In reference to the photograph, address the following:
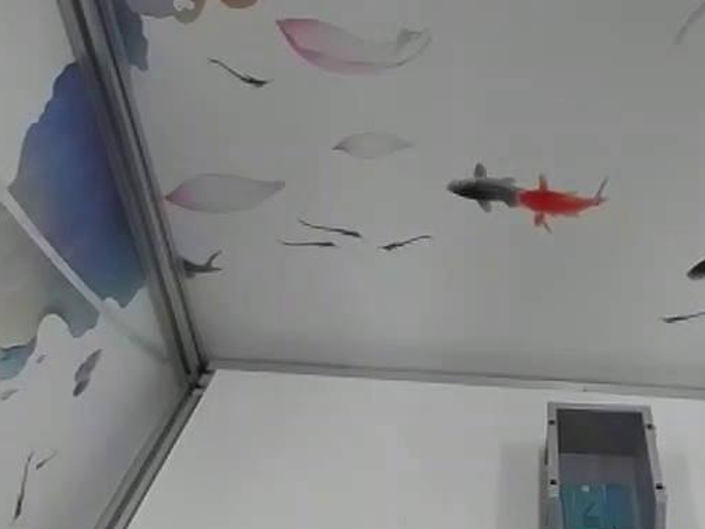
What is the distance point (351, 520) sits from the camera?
832mm

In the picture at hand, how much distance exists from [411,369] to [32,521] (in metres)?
0.469

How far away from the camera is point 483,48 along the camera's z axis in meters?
0.802

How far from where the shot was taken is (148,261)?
1018 millimetres

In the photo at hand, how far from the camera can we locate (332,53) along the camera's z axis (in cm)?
85.7

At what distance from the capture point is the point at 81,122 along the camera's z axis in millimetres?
882

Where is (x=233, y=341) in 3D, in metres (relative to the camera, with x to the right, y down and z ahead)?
(-0.163, 0.111, 1.110)

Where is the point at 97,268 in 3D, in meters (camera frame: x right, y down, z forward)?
(-0.284, 0.008, 0.939)

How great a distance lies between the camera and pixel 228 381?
107.2 cm

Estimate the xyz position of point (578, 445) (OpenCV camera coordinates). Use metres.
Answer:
(0.269, 0.218, 0.855)

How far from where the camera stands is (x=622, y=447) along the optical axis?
839 mm

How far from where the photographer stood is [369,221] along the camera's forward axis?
0.958 meters

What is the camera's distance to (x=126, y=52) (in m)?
0.901

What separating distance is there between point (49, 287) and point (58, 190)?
4.01 inches
